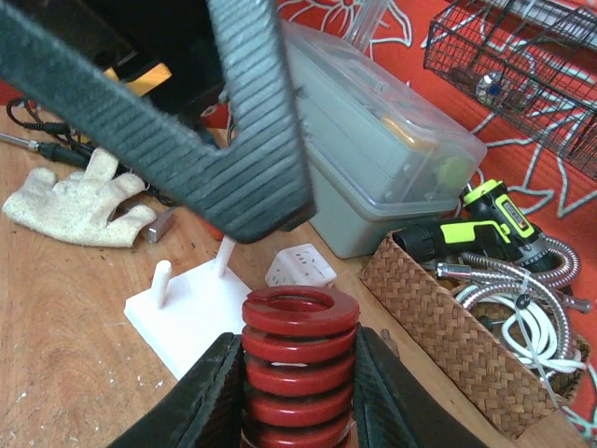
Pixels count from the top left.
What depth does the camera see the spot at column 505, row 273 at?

About 44.2 cm.

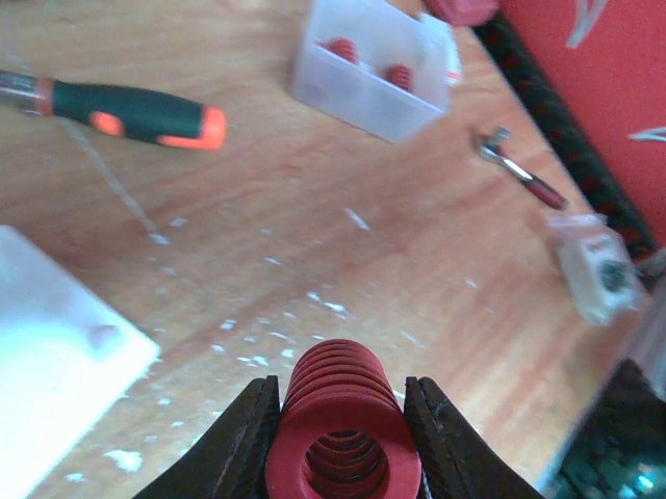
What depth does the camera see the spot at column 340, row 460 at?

About 9.1 cm.

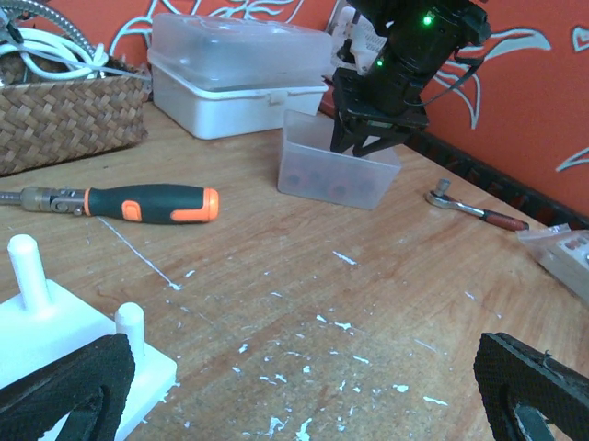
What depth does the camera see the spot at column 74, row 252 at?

About 29.7 cm.

